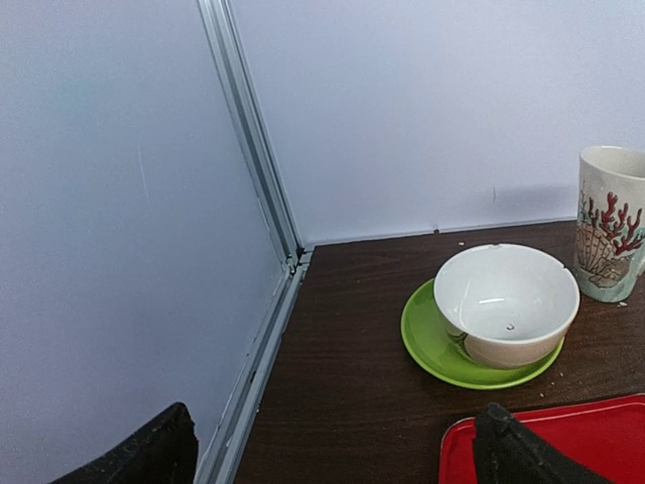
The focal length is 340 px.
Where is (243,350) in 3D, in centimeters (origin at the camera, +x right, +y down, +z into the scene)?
(-10.2, 11.5, 37.7)

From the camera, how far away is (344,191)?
19.04 inches

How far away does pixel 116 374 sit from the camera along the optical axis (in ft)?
0.65

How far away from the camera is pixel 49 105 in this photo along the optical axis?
0.15 m

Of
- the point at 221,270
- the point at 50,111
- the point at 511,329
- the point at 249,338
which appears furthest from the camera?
the point at 249,338

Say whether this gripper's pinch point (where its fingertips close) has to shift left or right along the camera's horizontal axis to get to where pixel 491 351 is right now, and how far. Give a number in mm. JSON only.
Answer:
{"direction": "right", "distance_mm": 108}

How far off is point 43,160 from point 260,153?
31.8 centimetres

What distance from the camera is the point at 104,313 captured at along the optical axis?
19.7 cm

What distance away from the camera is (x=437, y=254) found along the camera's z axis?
1.347 feet

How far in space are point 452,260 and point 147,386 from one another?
27.1 centimetres

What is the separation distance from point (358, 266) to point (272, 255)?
14.2 cm

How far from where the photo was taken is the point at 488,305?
0.930ft

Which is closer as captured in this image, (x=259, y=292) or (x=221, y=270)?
(x=221, y=270)

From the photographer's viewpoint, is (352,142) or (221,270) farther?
(352,142)

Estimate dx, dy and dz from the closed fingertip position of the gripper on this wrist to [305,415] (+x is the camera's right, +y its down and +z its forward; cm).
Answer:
(-2.2, 8.2, 16.5)

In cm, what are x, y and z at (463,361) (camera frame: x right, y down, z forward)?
(11.0, 9.1, 25.9)

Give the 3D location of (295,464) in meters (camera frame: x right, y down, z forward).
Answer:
(-0.026, 0.159, 0.220)

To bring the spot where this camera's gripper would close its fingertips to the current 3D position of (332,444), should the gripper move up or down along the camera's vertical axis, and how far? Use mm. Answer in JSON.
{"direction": "down", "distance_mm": 93}

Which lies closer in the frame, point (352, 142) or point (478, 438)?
point (478, 438)

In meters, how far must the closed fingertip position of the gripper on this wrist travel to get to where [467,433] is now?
0.17

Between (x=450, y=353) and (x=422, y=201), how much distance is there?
0.845 feet

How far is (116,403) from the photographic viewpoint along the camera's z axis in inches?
7.44

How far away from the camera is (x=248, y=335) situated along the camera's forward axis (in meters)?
0.39

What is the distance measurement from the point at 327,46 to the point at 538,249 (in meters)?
0.37

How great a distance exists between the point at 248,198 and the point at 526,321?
36.3 cm

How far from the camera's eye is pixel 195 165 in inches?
12.85

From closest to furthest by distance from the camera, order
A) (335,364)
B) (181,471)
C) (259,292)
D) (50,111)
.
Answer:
1. (181,471)
2. (50,111)
3. (335,364)
4. (259,292)
